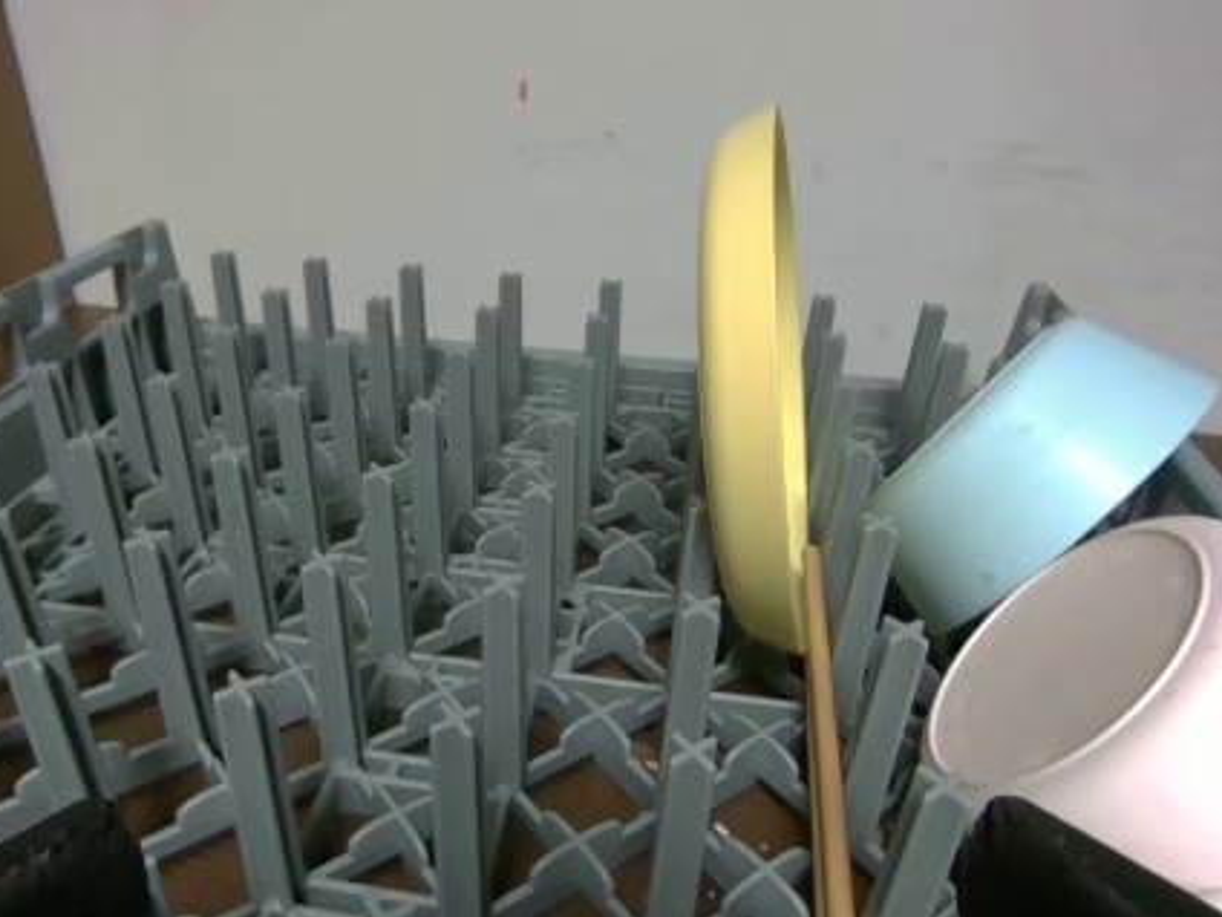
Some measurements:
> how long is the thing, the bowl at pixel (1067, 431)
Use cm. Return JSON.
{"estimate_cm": 10}
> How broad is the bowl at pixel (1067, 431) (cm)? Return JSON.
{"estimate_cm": 5}
